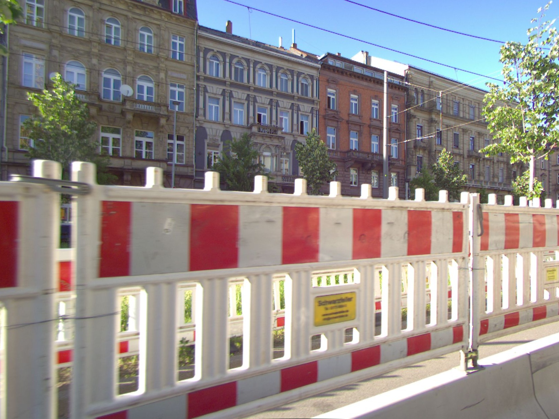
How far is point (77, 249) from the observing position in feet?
37.0

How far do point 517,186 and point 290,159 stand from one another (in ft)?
62.6

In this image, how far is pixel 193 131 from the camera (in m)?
28.6

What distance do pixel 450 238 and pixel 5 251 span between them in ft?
38.9

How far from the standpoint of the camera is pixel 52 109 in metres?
11.6

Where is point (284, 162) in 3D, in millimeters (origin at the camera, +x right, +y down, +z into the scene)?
(507, -4341, 33127)

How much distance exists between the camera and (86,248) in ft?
35.9

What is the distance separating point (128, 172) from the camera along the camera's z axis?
26377 millimetres

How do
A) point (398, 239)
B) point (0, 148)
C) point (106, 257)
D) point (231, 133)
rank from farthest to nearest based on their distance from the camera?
point (231, 133), point (0, 148), point (106, 257), point (398, 239)

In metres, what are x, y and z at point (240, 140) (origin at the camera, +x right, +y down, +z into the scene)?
(-2.82, -4.90, 25.62)

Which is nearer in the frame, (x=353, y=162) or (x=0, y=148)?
(x=0, y=148)

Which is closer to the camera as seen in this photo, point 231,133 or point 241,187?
point 241,187

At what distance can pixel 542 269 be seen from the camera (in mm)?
6858

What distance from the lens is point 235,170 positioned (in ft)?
79.3

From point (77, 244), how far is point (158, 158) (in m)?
16.1

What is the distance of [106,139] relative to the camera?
3151 cm

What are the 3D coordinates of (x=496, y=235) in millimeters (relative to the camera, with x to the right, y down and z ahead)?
(1588, 180, 2402)

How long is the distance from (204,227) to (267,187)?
6.77 metres

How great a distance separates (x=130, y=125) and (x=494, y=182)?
45705 millimetres

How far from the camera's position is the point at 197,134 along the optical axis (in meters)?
28.9

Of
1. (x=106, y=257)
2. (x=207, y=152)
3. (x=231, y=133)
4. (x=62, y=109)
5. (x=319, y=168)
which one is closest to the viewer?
(x=106, y=257)

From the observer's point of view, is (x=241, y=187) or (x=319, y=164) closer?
(x=319, y=164)

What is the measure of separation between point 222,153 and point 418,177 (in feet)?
67.6
